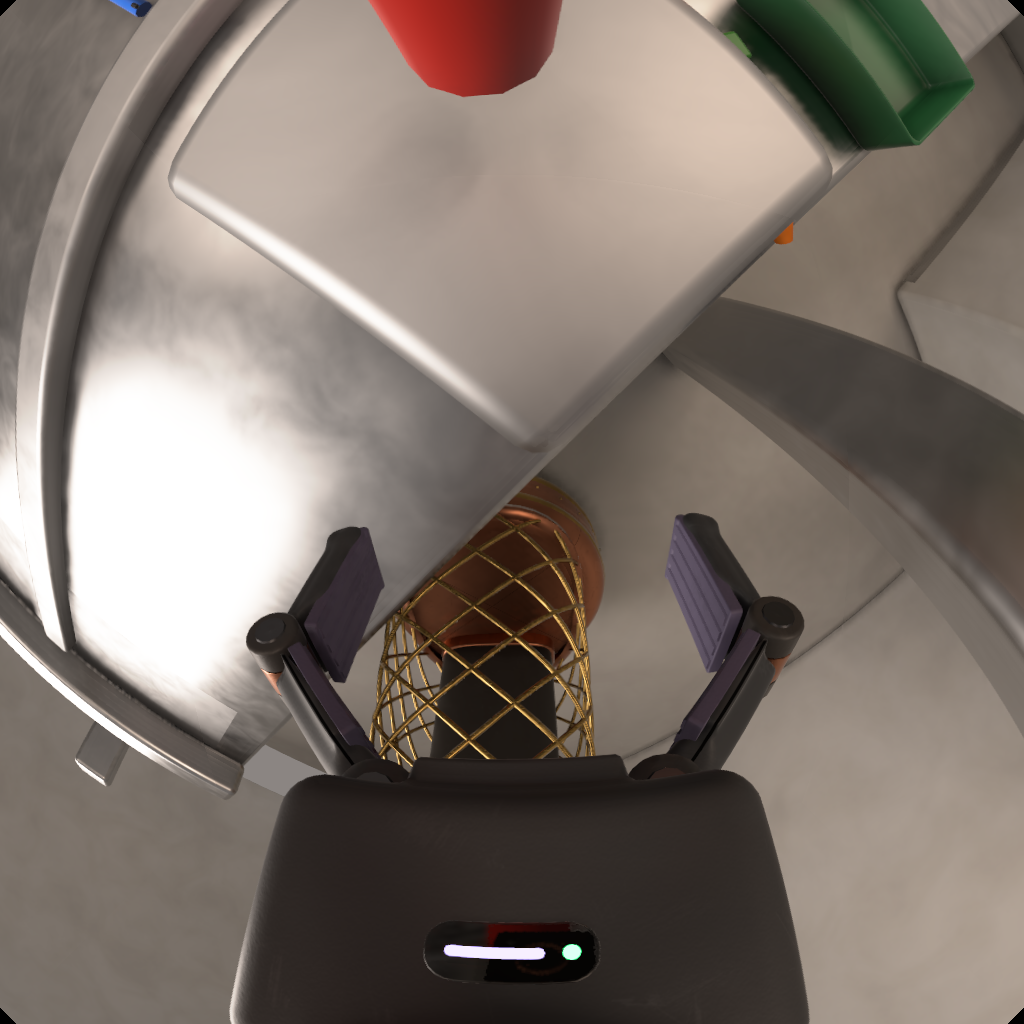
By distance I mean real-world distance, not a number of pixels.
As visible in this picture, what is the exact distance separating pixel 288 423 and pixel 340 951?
10.81 inches

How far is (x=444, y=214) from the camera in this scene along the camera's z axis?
8.4 centimetres

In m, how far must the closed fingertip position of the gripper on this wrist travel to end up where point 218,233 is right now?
0.259

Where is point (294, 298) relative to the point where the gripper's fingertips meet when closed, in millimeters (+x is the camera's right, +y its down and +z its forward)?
(-129, -136, 70)

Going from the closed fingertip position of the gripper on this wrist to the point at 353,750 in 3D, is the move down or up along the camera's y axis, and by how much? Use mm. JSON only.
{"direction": "down", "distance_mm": 34}

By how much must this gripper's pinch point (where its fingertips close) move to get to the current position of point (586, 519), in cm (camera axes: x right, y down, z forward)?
(18.2, 0.6, 92.2)

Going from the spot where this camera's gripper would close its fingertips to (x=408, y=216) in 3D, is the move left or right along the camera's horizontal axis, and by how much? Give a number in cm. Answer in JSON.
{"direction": "left", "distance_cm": 2.8}

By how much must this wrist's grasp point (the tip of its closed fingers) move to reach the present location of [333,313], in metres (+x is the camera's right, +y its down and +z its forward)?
(-0.105, -0.125, 0.076)

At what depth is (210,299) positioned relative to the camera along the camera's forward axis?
0.200m

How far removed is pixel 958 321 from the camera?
1.778 feet

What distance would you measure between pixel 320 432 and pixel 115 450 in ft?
0.705

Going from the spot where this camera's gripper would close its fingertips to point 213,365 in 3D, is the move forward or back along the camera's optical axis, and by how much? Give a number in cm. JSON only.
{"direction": "forward", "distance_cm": 8.7}

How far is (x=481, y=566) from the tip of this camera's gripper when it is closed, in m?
0.826

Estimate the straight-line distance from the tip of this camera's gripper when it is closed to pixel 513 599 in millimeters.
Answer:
891

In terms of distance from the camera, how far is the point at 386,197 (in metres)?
0.081

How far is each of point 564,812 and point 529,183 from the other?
12.0cm

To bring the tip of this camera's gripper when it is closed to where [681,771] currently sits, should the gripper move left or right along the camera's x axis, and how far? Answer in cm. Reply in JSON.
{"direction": "right", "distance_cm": 2.4}

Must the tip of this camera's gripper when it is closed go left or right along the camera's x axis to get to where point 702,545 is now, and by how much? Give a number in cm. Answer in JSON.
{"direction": "right", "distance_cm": 5.0}

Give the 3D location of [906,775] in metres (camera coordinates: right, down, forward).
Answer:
(1.343, 0.897, 0.813)

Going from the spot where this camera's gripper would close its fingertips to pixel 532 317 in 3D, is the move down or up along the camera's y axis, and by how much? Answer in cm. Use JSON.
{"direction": "up", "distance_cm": 6.1}
